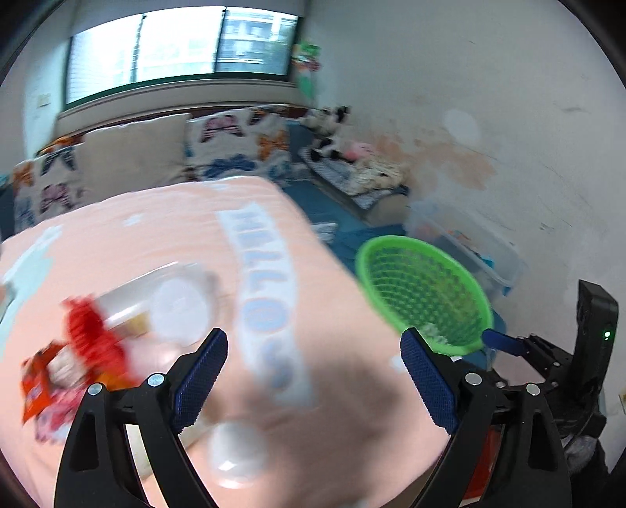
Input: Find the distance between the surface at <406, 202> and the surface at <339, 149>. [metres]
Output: Approximately 0.470 metres
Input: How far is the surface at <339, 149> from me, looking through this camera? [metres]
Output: Approximately 1.208 metres
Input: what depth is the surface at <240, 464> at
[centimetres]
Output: Approximately 14.3 centimetres
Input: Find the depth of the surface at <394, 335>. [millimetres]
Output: Approximately 284 millimetres
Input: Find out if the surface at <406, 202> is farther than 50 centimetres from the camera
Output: Yep
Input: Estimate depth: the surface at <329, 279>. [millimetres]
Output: Approximately 344 millimetres
